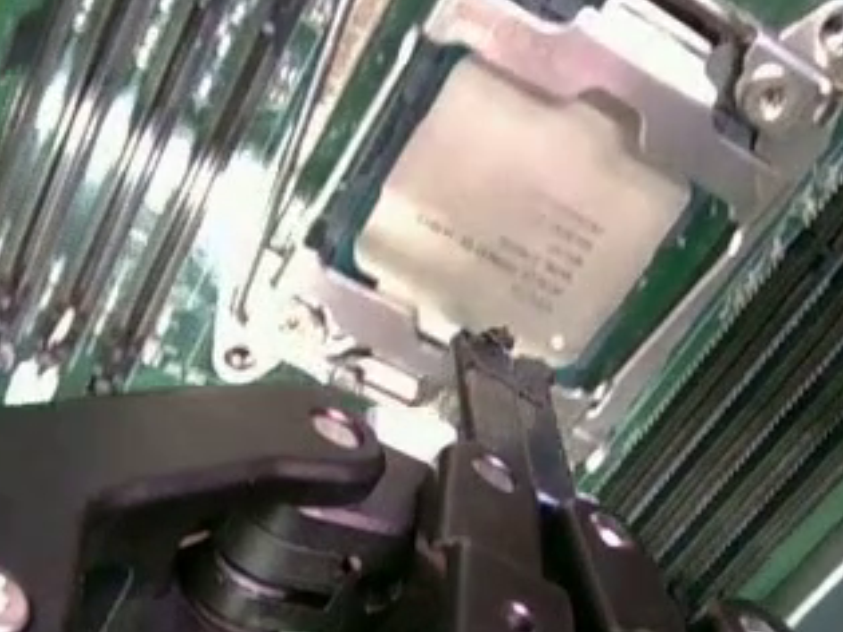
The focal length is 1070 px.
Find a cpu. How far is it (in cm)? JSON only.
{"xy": [525, 231], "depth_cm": 16.8}
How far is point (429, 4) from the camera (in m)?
0.156
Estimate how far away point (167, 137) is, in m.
0.165
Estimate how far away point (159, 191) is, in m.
0.169
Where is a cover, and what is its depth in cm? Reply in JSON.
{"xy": [608, 54], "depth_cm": 14.6}
